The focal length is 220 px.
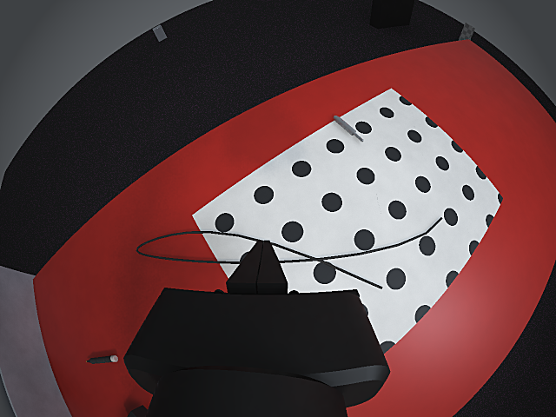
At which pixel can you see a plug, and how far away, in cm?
(347, 127), 29.0 cm

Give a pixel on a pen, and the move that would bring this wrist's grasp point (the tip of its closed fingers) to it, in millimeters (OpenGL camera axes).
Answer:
[103,360], offset (-246, -195, -39)

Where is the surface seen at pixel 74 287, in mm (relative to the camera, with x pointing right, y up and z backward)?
(-360, -139, -258)

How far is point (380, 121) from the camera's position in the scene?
0.299 m

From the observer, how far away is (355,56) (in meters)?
1.428

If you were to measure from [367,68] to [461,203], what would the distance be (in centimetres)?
30.5

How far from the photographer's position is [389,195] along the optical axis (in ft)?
0.836

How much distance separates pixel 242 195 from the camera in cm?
27.8

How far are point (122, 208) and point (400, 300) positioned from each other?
411 millimetres

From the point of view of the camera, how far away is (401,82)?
33.2cm

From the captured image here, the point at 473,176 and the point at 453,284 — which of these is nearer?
the point at 453,284

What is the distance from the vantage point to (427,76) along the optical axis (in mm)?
337

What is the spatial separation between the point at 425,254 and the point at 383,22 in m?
2.584

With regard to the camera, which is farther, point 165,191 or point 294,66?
point 294,66

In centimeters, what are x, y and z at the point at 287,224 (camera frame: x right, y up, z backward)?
(1.2, -1.9, -25.7)

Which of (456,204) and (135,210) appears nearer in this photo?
(456,204)

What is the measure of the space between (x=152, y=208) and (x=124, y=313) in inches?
6.27

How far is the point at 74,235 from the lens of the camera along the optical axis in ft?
0.969

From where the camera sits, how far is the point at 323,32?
162.8 cm
